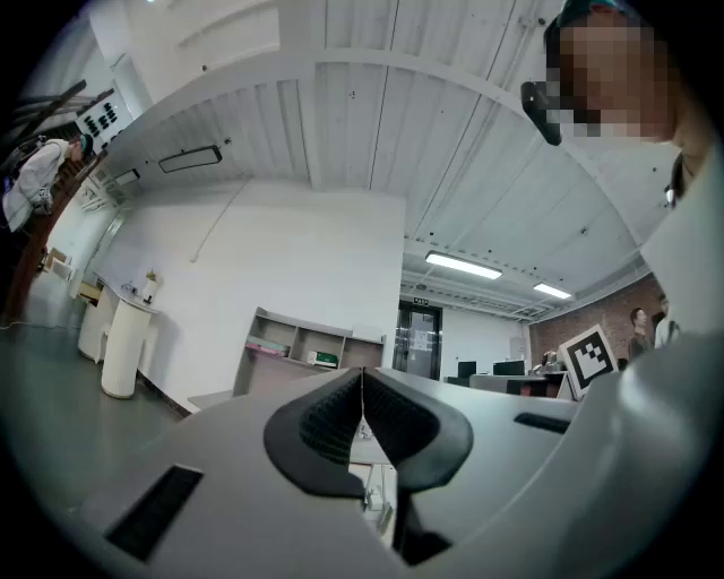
The spot at pixel (493,347) or the spot at pixel (334,300), farther from camera?
spot at pixel (493,347)
Okay, how far behind the spot at pixel (301,339) does the spot at pixel (405,260) sit in m? Round it. Just the number.
1.8
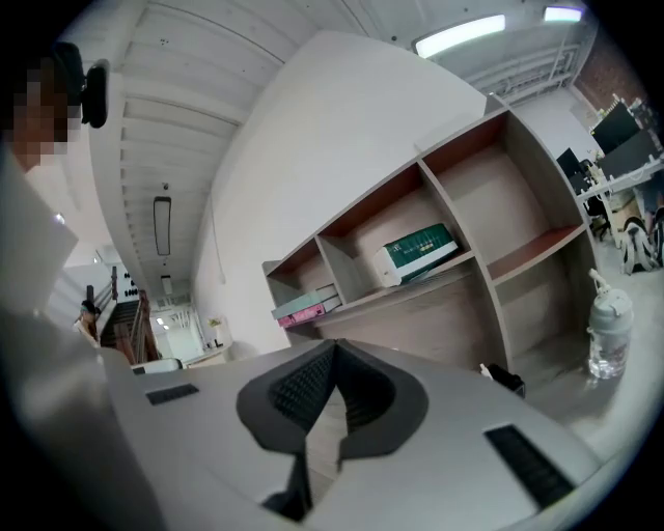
The spot at pixel (299,150) or the spot at pixel (275,124), farther from camera?
spot at pixel (275,124)
